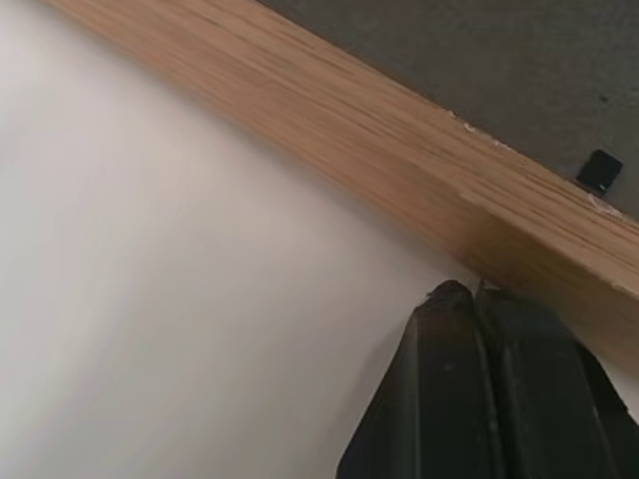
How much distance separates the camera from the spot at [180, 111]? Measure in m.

roughly 0.118 m

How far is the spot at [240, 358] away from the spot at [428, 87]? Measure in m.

roughly 0.047 m

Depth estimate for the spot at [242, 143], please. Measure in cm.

roughly 11.5 cm

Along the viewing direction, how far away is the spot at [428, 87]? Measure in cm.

roughly 8.9 cm

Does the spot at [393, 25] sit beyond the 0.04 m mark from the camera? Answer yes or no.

yes

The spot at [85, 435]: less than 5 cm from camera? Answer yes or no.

no

